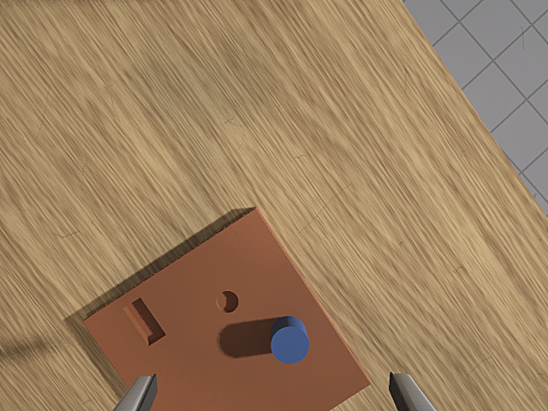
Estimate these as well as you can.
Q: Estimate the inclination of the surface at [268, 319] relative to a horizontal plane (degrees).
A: 1°
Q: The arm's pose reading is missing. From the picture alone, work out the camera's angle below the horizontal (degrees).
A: 87°
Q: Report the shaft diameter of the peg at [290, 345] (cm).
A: 2 centimetres
